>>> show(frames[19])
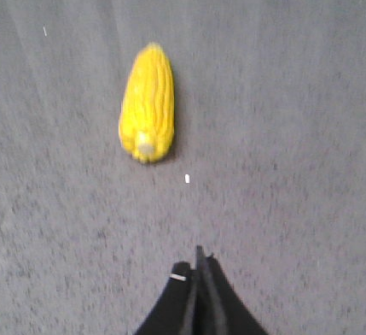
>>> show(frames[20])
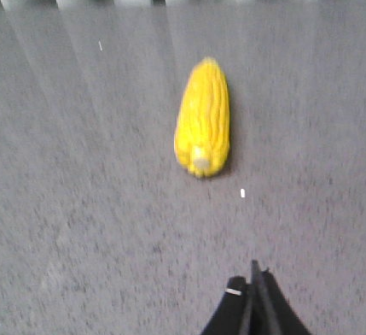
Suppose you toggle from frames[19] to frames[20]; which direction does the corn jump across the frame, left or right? right
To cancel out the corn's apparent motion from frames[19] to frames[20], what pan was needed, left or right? right
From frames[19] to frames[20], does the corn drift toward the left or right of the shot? right
